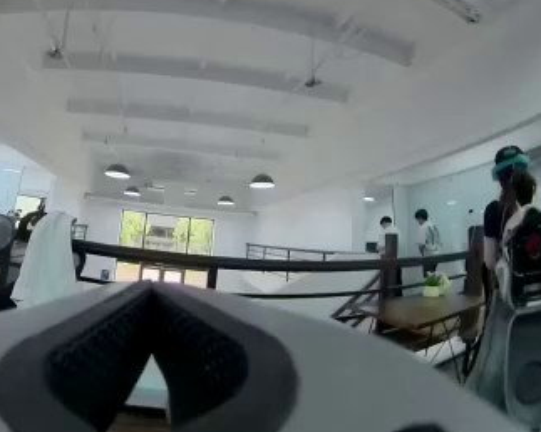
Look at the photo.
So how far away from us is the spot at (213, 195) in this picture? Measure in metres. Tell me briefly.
The camera depth at the spot at (213, 195) is 7.38 metres.
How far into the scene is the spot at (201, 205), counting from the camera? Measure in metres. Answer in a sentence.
The spot at (201, 205) lies at roughly 7.14 metres from the camera.
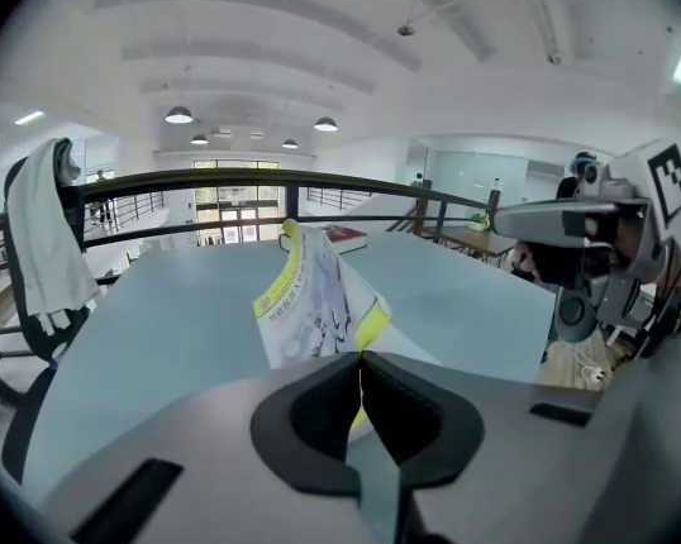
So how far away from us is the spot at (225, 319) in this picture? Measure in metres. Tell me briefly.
The camera depth at the spot at (225, 319) is 0.31 metres.
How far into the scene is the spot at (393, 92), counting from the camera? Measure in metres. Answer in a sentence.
The spot at (393, 92) lies at roughly 3.27 metres from the camera.
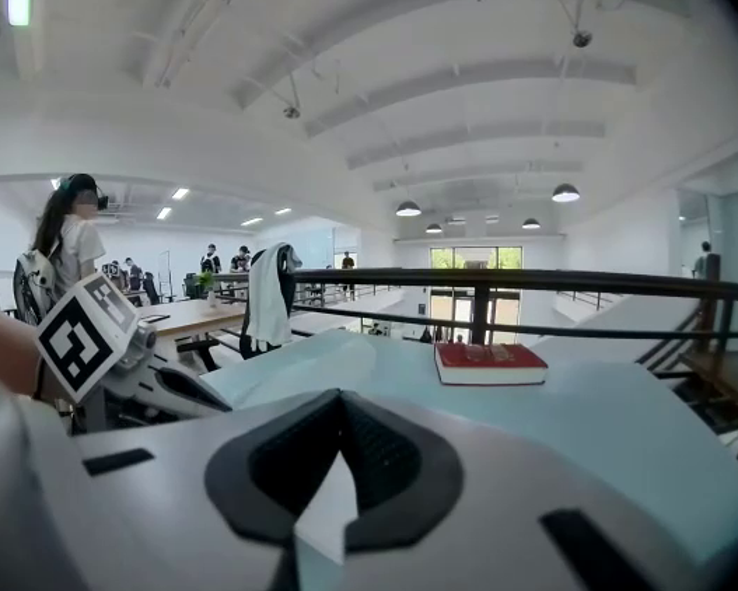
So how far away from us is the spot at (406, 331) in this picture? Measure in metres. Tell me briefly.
The camera depth at the spot at (406, 331) is 7.66 metres.
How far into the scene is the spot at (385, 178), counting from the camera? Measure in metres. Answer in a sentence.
The spot at (385, 178) lies at roughly 4.99 metres from the camera.
